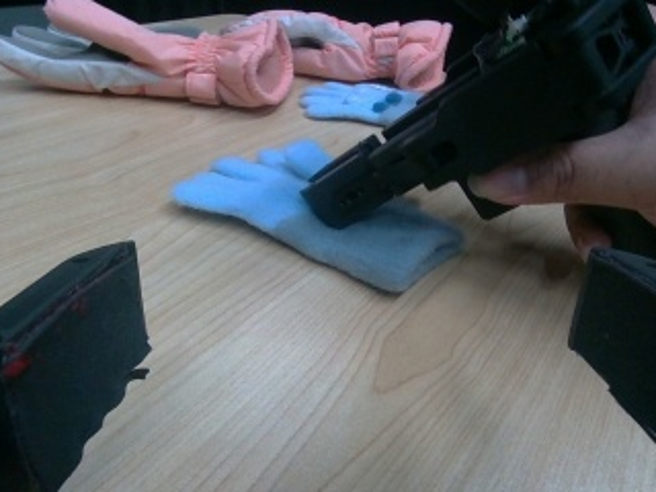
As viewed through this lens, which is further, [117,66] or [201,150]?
[117,66]

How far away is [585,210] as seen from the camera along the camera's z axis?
187 mm

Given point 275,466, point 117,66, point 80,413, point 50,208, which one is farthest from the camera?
point 117,66

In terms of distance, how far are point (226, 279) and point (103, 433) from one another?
2.93 inches

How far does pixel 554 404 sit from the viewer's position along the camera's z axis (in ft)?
0.506

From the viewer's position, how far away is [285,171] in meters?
0.244

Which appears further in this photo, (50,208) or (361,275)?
(50,208)

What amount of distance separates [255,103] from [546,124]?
0.723 ft

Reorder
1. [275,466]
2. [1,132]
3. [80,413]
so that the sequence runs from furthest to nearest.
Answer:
[1,132] > [275,466] > [80,413]

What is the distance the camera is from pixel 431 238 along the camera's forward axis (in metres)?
0.203

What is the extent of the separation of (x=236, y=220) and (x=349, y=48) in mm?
234

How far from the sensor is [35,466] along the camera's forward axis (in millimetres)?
60

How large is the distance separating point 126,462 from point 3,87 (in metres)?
0.331

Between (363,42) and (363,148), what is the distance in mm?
232

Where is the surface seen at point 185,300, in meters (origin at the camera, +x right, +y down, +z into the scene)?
(-0.056, 0.021, 0.174)

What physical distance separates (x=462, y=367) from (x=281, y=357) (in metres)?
0.065

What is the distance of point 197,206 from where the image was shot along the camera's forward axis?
0.213 meters

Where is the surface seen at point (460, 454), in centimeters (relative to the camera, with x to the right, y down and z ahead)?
(4.0, 6.4, 13.6)

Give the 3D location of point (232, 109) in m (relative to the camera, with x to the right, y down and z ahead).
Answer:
(-0.071, -0.102, 0.331)

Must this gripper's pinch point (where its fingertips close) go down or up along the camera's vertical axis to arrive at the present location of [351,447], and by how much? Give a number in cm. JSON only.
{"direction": "down", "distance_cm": 5.3}

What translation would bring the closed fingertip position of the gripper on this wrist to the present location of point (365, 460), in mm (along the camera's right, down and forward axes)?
(5, 56, 18)

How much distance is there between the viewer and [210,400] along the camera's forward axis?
14.1 centimetres

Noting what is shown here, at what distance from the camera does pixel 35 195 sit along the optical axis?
219 mm

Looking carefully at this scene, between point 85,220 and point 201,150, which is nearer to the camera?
point 85,220

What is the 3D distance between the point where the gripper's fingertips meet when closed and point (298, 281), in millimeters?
79

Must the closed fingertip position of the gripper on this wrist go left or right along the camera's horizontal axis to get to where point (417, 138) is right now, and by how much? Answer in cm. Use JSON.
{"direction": "right", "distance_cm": 2.6}

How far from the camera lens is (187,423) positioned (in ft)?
0.440
